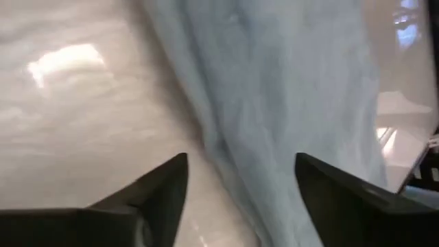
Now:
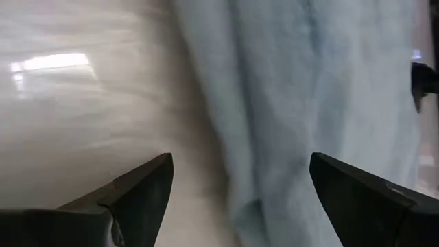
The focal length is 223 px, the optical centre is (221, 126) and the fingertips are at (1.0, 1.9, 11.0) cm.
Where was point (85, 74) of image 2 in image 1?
[96, 63]
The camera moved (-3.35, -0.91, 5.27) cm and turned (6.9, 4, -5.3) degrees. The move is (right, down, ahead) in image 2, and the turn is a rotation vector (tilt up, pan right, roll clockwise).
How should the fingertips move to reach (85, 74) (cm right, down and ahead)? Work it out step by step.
Same point in image 1: (96, 63)
Lens distortion: small
With the camera's turn undone = (96, 63) rotated by (-6.9, -4, 5.3) degrees = (84, 77)
Disparity in y = 77 - 74 = 3 px, too small to triangulate
Depth ≈ 9.6 cm
Right of the camera = (x - centre x) * depth / focal length = (85 - 221) * 9.6 / 223 = -5.9 cm
Down from the camera = (y - centre y) * depth / focal length = (74 - 126) * 9.6 / 223 = -2.2 cm
Offset = (right, down, depth) - fingertips = (-5.9, -2.2, 9.6) - (1.0, 1.9, 11.0) = (-6.9, -4.1, -1.4) cm
Between the fingers? no
